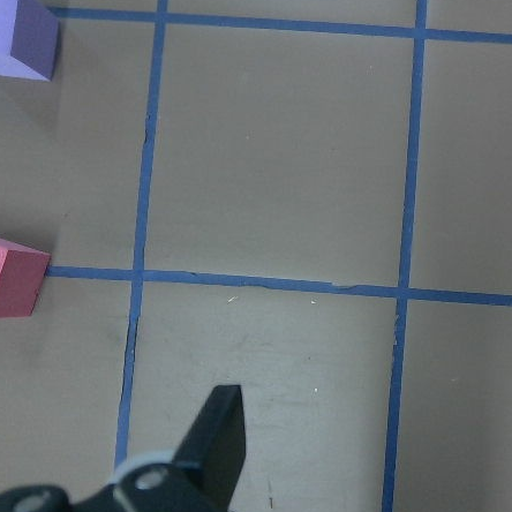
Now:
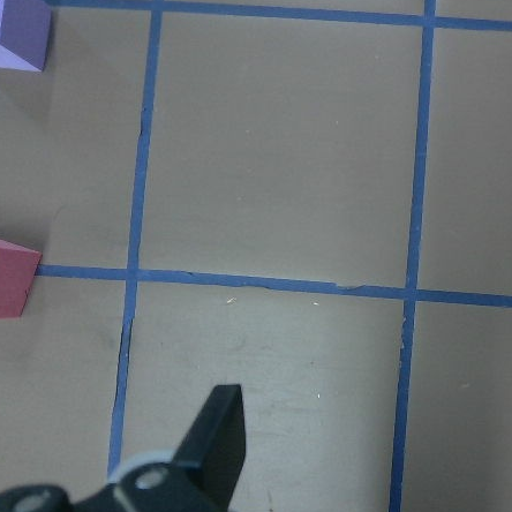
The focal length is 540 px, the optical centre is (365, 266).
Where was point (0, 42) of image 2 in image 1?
[11, 53]
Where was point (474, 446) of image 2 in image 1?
[463, 437]
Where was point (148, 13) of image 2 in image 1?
[151, 24]
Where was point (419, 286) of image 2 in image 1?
[410, 285]
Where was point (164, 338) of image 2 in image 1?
[168, 335]
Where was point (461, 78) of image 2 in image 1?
[451, 88]
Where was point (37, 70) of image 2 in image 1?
[45, 80]
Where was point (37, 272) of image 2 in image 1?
[46, 273]
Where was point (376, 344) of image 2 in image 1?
[370, 340]
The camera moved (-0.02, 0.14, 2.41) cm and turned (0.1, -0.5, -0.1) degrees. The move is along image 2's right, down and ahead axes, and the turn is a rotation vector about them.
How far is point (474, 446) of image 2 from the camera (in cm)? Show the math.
Match in image 1: (463, 437)
Lens distortion: small
With the camera's turn undone = (463, 437) rotated by (-0.1, 0.5, 0.1) degrees = (468, 438)
Shift in y = 438 − 446 = -8 px, too small to triangulate
Estimated depth ≈ 44.9 cm
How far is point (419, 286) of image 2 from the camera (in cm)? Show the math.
Match in image 1: (410, 285)
Lens distortion: small
With the camera's turn undone = (410, 285) rotated by (-0.1, 0.5, 0.1) degrees = (415, 286)
Shift in x = 415 − 419 = -4 px, too small to triangulate
Estimated depth ≈ 45.6 cm
